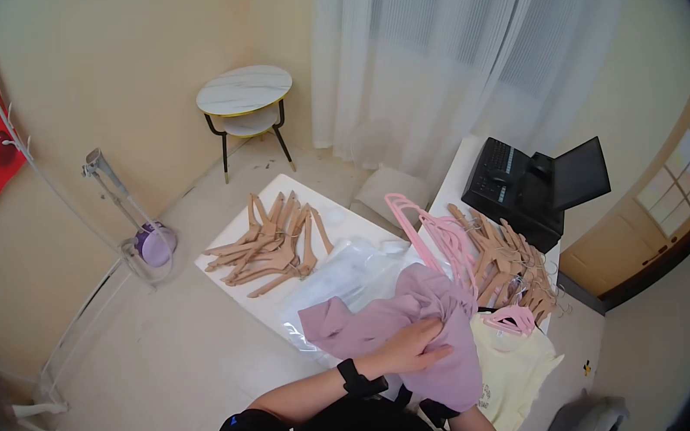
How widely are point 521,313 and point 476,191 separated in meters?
0.441

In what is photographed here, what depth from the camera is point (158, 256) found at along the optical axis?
3.959 feet

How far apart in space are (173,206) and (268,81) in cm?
99.4

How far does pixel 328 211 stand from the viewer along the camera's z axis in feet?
3.047

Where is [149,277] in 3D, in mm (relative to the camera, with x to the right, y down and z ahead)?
(-1097, 372, 1185)

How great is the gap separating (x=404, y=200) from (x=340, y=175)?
0.862 meters

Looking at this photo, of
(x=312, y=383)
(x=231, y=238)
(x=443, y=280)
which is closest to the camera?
(x=312, y=383)

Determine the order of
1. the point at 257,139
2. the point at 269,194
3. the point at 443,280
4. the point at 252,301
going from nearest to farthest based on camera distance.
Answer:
the point at 443,280 → the point at 252,301 → the point at 269,194 → the point at 257,139

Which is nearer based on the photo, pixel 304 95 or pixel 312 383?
pixel 312 383

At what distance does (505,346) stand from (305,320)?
22.97 inches

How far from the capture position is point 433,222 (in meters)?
0.821

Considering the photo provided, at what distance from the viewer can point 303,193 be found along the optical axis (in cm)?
95.8

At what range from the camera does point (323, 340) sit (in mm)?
668

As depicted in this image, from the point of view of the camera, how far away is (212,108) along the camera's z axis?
1.192 metres

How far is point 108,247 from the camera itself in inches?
44.17

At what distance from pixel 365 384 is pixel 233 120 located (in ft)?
4.863

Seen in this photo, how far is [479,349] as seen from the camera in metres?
0.615

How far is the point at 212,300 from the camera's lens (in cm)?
121.7

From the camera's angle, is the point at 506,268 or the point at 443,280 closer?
the point at 443,280

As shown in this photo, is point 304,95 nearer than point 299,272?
No

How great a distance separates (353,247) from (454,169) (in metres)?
0.518

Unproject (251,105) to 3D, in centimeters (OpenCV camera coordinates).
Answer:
(-48.1, -56.6, 123.0)

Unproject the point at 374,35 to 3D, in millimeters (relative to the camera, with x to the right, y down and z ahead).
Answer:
(139, -789, 974)
